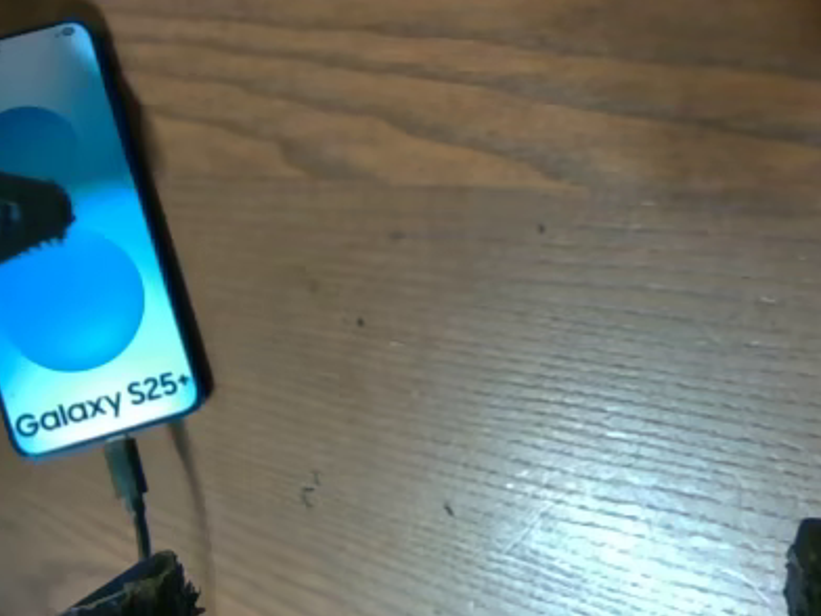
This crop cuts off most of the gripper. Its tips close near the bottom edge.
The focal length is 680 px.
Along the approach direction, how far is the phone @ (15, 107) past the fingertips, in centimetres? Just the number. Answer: 19.5
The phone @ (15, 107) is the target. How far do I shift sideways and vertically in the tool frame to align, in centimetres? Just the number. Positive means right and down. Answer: (-17.2, -4.7)
